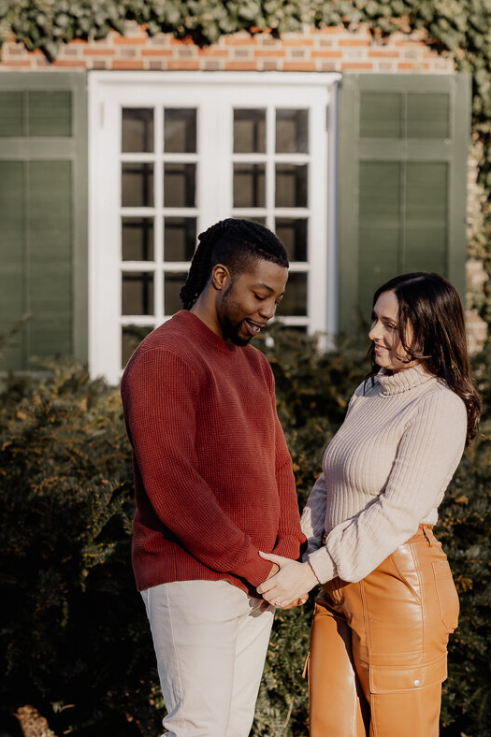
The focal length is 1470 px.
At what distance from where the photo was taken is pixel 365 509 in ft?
11.9

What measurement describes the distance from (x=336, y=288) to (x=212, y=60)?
5.60ft

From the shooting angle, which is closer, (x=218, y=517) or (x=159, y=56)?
(x=218, y=517)

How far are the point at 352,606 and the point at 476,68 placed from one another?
22.1 feet

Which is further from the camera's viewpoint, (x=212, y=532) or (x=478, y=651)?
(x=478, y=651)

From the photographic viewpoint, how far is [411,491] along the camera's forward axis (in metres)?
3.54

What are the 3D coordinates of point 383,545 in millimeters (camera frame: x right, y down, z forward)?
(336, 430, 3551)

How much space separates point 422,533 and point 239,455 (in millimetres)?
520

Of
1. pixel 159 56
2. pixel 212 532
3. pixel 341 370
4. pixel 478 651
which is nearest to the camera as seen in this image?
pixel 212 532

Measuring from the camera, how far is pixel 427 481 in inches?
140

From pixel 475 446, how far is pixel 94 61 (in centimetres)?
466

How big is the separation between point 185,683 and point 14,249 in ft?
21.5

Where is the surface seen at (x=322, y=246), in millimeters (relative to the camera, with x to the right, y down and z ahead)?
(519, -823, 9968)

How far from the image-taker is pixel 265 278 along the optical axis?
353 centimetres

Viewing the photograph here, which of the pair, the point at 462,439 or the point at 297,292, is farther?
the point at 297,292

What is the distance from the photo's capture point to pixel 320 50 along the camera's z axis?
32.1 ft

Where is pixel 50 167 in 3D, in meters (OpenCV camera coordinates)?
(-1.27, -1.31, 9.70)

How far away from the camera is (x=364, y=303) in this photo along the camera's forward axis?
9.87 metres

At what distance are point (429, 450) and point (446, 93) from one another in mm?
6554

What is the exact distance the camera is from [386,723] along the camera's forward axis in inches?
144

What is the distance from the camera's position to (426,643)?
3651 mm

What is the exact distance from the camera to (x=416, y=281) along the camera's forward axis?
365cm

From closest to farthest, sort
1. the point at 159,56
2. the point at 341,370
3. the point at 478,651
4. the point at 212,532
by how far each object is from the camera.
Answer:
1. the point at 212,532
2. the point at 478,651
3. the point at 341,370
4. the point at 159,56
